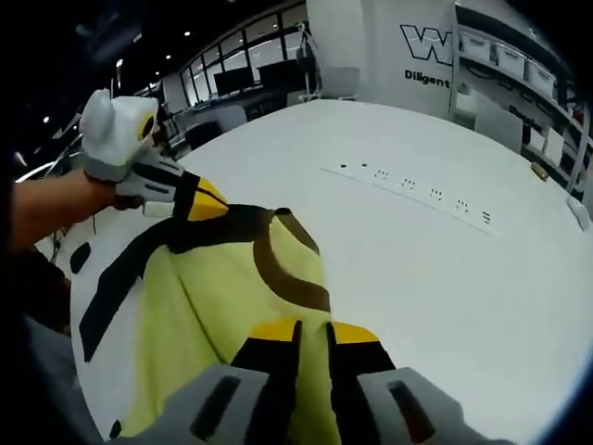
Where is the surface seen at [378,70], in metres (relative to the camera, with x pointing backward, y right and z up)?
(-1.581, 0.812, 1.872)

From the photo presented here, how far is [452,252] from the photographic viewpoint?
0.525 ft

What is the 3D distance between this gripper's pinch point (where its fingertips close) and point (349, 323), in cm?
2.4

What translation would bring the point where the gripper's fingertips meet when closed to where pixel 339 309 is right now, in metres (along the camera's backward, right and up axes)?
(-0.015, 0.013, -0.004)

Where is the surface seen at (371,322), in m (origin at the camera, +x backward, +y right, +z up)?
(-0.132, 0.047, -0.067)

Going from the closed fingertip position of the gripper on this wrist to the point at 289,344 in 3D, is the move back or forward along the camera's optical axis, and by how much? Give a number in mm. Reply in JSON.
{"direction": "back", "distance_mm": 49}

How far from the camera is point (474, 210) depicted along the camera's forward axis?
19.4 centimetres

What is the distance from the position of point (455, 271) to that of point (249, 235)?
0.207 metres

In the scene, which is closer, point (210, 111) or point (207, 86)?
point (210, 111)

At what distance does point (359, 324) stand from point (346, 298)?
24mm

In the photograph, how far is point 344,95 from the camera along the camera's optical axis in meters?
1.684

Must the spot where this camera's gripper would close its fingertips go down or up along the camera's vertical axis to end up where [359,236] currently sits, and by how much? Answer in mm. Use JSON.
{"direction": "up", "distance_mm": 51}

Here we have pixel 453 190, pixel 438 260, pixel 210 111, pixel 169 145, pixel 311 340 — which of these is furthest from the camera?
pixel 169 145

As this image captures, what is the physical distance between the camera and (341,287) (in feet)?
0.510

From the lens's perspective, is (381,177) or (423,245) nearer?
(423,245)

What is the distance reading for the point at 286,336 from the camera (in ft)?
0.276

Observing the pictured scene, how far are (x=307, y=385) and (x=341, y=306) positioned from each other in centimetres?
6.7

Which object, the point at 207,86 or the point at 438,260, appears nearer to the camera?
the point at 438,260

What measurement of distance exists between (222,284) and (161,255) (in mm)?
97

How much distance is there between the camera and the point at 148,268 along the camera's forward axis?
16.3 cm

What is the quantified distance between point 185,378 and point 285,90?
2438 millimetres

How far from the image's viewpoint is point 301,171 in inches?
11.52

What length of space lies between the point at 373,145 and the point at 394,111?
0.382 m

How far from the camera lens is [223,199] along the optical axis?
20.9 cm

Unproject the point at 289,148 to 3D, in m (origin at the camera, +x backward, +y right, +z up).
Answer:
(-0.362, -0.037, 0.166)

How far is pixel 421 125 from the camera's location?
1.450 ft

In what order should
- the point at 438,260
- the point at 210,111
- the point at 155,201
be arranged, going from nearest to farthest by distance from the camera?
the point at 155,201 → the point at 438,260 → the point at 210,111
